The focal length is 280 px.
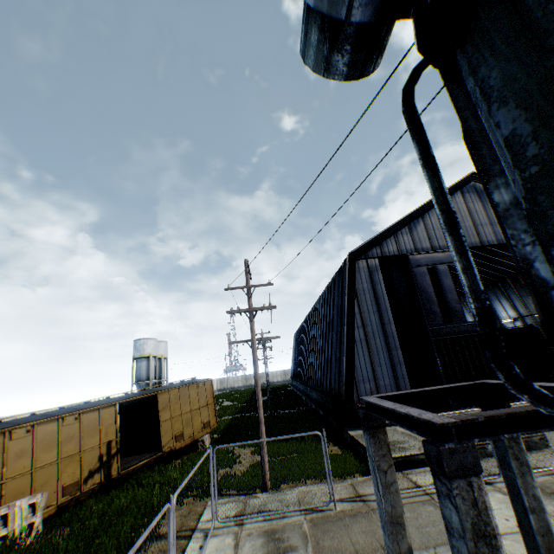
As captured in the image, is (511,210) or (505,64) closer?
(511,210)

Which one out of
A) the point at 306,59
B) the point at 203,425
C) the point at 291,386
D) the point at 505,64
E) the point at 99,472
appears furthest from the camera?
the point at 291,386

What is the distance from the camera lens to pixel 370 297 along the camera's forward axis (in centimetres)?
1938

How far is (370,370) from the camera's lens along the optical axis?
1784 cm

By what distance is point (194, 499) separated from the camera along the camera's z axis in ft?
35.9

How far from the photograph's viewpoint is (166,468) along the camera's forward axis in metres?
14.1

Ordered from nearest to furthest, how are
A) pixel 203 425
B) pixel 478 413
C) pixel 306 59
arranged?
1. pixel 306 59
2. pixel 478 413
3. pixel 203 425

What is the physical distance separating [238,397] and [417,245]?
43.6 m

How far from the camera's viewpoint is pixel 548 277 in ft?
3.34

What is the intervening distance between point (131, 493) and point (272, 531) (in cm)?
716

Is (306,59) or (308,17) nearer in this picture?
(308,17)

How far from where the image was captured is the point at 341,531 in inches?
291

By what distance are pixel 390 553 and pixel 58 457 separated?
13.0m

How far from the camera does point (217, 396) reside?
59062mm

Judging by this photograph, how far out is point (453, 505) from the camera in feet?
7.88

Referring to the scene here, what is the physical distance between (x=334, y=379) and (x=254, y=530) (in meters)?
13.1

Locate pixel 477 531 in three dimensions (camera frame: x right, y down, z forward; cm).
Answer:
(167, 212, 231)

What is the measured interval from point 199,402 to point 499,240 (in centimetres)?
2496

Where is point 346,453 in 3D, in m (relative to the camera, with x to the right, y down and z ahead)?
(3.39, 8.58, 13.49)

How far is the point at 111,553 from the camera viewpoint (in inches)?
292

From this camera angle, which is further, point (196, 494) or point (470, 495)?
point (196, 494)

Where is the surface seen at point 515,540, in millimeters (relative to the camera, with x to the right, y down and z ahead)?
(5384, 5951, 6254)

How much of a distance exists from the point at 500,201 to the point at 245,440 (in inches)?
826
